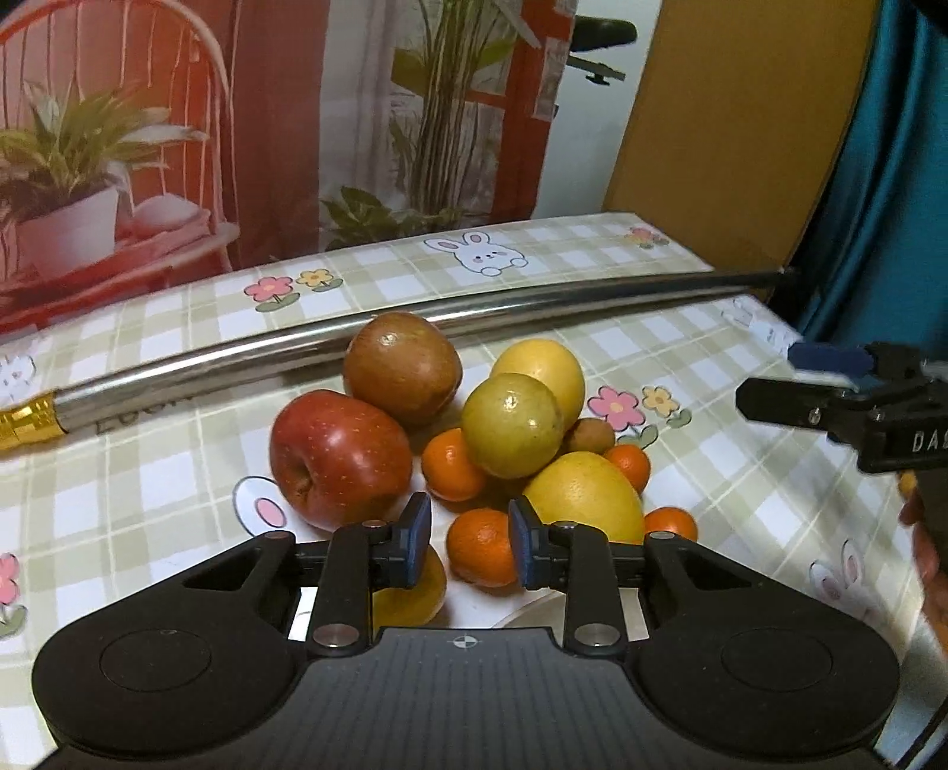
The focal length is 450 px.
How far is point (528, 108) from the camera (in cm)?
58.2
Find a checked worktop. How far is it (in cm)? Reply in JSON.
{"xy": [148, 474], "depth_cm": 19.8}
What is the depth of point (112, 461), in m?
0.197
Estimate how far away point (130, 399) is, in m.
0.212
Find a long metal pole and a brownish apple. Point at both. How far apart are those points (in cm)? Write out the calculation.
Long metal pole: at (553, 299), depth ≈ 32.7 cm
Brownish apple: at (403, 368), depth ≈ 20.9 cm
Difference across the image ≈ 11.4 cm
Depth difference = 32.7 - 20.9 = 11.8 cm
Total distance = √(difference across the image² + depth difference²) = √(11.4² + 11.8²) = 16.4 cm
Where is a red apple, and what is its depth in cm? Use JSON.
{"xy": [340, 459], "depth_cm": 16.8}
